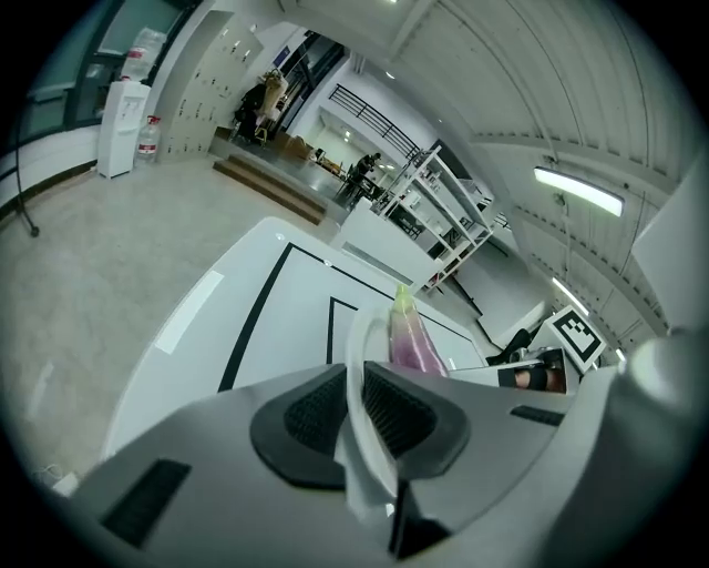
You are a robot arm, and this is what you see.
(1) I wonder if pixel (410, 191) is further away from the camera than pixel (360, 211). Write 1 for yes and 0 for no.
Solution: 1
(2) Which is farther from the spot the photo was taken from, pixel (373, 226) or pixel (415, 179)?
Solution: pixel (415, 179)
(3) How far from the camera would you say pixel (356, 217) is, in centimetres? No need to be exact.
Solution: 42 cm
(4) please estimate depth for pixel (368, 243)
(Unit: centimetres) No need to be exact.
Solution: 47 cm
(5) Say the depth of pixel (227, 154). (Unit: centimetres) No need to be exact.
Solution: 172 cm
